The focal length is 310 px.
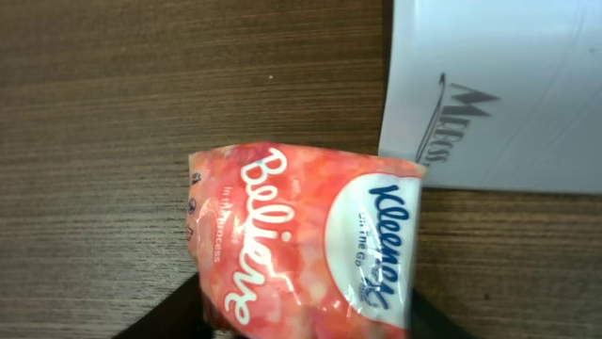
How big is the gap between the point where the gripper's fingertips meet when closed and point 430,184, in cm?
5.8

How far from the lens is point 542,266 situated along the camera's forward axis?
0.321ft

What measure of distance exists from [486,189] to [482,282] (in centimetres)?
3.2

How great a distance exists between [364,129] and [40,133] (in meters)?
0.157

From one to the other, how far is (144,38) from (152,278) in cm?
12.9

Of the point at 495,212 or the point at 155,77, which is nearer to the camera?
the point at 495,212

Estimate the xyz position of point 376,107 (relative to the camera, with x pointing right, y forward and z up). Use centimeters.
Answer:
(3.3, 12.9, 2.6)

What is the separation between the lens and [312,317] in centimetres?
6.4

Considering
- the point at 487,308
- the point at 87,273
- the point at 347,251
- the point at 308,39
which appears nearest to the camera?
the point at 347,251

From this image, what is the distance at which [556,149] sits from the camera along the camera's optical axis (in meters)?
0.080

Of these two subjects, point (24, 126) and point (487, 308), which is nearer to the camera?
point (487, 308)

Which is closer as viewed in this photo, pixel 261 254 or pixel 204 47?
pixel 261 254

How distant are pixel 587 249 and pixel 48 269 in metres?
0.195

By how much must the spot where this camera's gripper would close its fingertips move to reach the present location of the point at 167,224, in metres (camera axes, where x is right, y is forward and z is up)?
(-0.052, 0.026, 0.013)

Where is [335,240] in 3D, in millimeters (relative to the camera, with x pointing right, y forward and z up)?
(8, 67, -16)

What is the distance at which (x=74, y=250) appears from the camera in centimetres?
12.2

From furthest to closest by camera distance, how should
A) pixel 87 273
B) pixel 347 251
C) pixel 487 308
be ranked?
pixel 87 273 > pixel 487 308 > pixel 347 251

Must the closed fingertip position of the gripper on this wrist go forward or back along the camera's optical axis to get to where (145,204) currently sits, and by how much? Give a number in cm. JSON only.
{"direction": "forward", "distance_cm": 3.1}

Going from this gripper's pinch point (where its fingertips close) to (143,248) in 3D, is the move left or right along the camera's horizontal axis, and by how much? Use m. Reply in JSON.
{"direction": "left", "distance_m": 0.060}

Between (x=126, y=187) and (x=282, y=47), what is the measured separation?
0.097 metres

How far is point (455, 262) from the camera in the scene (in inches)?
4.00

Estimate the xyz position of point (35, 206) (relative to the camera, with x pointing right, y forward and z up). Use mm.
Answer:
(-116, 133, -17)

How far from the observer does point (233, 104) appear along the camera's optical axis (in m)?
0.141

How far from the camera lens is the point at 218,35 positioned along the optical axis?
16.0 cm

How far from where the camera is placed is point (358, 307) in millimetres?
64

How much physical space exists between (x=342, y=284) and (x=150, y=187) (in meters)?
0.097

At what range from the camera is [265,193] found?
0.071 m
